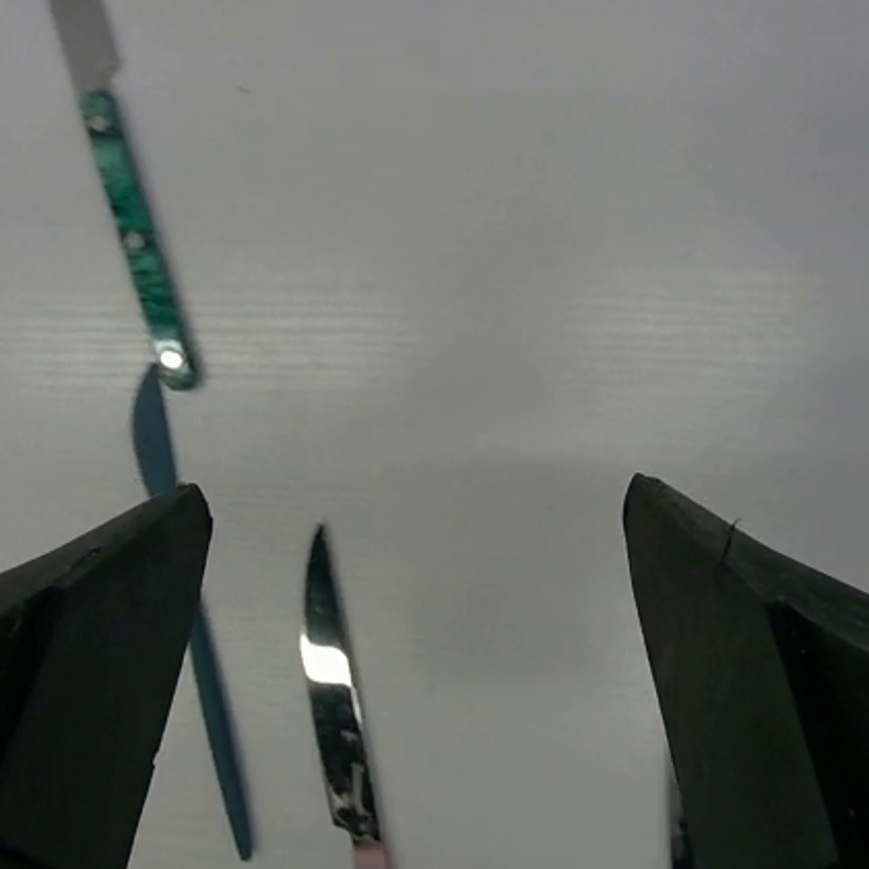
If a robot mixed up left and right and fetched what it thought was the right one of the teal-handled knife near (79, 13) and the slim dark knife near (327, 653) in this image, which would it bring, the teal-handled knife near (79, 13) or the slim dark knife near (327, 653)?
=> The teal-handled knife
Suppose a tracker confused the two and placed the teal-handled knife near (79, 13) at the slim dark knife near (327, 653)'s location. In the image, is its error toward the right or left?
=> Right
